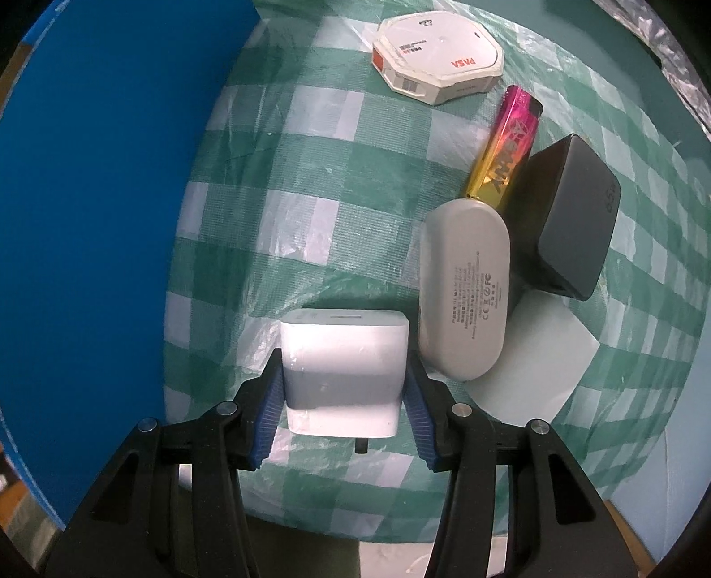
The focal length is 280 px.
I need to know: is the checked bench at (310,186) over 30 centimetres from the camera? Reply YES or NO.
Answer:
NO
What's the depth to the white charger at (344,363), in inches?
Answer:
about 4.2 inches
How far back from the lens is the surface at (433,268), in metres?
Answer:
about 0.104 metres
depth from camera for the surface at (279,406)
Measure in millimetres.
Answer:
about 99 millimetres
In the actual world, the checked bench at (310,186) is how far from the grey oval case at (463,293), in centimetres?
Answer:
about 8.2 centimetres
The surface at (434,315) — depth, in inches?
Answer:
about 4.1 inches
